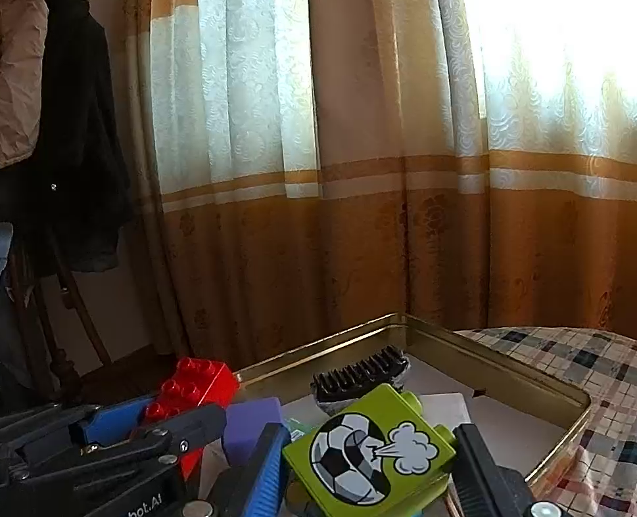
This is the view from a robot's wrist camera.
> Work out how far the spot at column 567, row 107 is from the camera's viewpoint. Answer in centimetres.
53.1 cm
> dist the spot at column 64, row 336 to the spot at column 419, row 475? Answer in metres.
1.613 m
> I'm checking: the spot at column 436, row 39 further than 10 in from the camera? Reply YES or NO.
YES
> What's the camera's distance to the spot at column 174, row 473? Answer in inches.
4.5 in
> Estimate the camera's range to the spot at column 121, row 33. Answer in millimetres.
1335 mm
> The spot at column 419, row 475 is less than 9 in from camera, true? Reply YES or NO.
YES
